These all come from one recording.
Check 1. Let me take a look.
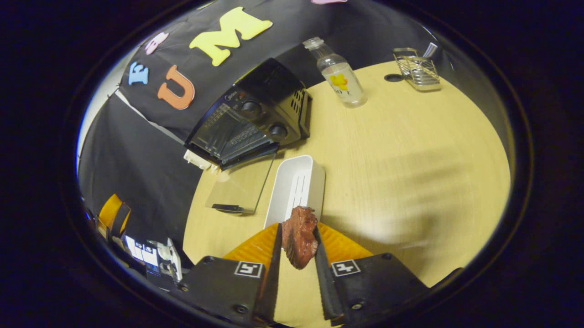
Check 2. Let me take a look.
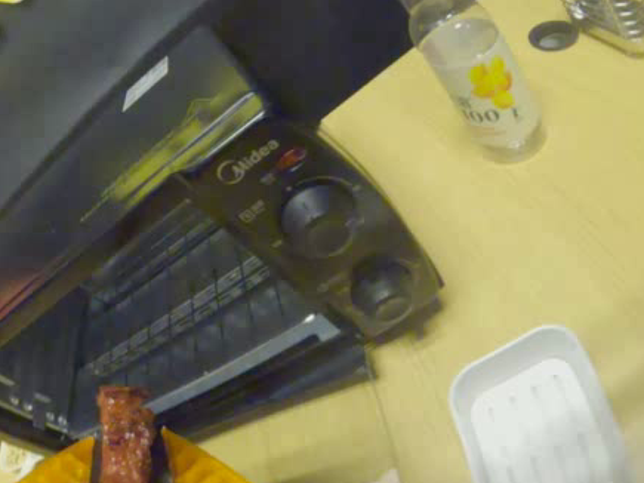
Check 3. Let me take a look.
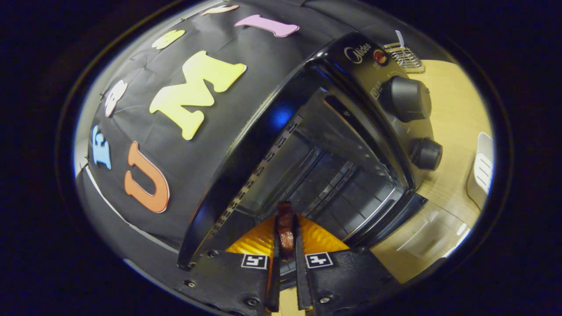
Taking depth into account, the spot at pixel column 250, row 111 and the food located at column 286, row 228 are 42.2 cm apart.
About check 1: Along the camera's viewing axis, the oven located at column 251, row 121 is 24.4 cm out.
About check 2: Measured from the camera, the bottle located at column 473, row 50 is 28.8 cm away.
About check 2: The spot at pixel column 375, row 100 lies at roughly 52.4 cm from the camera.
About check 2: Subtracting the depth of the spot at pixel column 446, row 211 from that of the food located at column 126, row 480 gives -29.1 cm.
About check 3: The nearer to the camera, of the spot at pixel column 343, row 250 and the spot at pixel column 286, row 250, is the spot at pixel column 343, row 250.
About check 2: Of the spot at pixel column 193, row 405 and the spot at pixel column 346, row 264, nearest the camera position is the spot at pixel column 346, row 264.
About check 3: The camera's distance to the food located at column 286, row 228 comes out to 9.6 cm.
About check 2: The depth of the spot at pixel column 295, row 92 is 59.8 cm.
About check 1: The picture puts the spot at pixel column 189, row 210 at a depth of 97.9 cm.
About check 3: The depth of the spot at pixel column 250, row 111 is 42.5 cm.
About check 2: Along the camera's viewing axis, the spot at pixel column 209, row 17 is 51.4 cm out.
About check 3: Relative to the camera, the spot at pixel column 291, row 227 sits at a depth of 9.8 cm.
